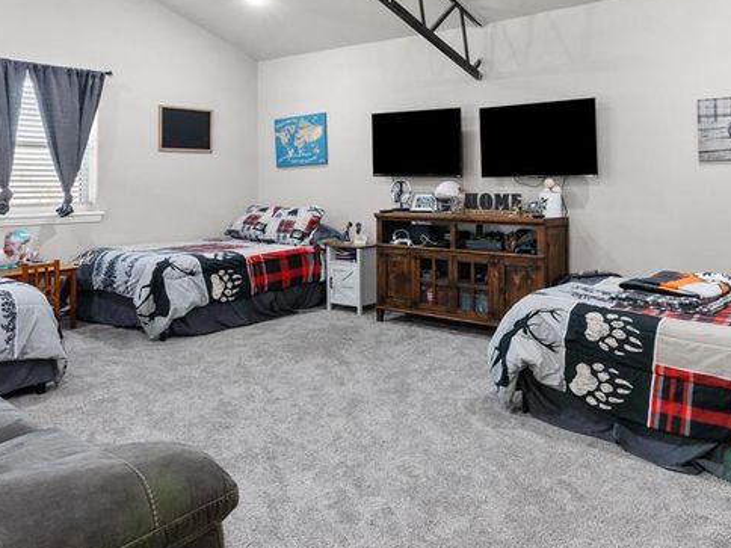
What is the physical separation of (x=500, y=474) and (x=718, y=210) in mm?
2561

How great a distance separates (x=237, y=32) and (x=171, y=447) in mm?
5828

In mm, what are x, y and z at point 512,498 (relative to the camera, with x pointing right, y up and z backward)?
(560, -835, -2343)

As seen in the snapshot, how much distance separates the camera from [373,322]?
522 centimetres

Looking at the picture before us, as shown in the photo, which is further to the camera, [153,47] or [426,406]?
[153,47]

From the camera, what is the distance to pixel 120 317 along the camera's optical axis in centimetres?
524

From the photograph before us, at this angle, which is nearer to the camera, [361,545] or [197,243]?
[361,545]

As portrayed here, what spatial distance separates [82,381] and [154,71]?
3.34m

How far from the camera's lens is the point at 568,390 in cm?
286

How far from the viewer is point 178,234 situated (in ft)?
20.9

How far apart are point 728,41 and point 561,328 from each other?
242 centimetres

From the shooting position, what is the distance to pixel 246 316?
5.25 meters

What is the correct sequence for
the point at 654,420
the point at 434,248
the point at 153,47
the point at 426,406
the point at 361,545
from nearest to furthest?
1. the point at 361,545
2. the point at 654,420
3. the point at 426,406
4. the point at 434,248
5. the point at 153,47

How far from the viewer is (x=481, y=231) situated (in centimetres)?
490

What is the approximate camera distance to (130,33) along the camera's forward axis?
581 cm

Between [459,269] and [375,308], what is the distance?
3.53 ft

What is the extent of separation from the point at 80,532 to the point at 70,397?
2.94m

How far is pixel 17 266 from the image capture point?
16.4 feet

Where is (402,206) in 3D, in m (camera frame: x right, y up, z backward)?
(0.34, 0.62, -5.41)

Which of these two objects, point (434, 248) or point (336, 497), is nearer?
point (336, 497)

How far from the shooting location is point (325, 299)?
19.5 feet

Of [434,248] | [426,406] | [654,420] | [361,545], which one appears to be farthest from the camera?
[434,248]

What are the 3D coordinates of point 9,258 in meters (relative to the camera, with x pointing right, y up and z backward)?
(-2.77, 0.15, -5.12)
